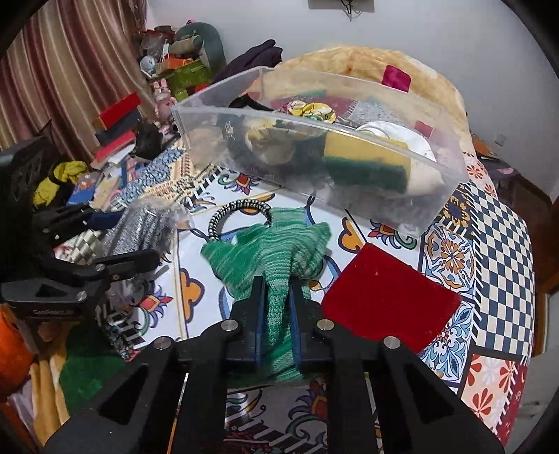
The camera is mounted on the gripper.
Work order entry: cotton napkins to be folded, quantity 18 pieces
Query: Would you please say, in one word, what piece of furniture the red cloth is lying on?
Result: Table
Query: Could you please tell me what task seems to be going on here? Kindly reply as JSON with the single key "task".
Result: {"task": "handling a green cloth on a table with a gripper"}
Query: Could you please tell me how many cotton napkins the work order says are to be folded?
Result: The work order lists 18 pieces to be folded.
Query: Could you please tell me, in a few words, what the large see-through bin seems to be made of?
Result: Clear plastic
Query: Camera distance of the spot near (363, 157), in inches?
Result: 4.9 inches
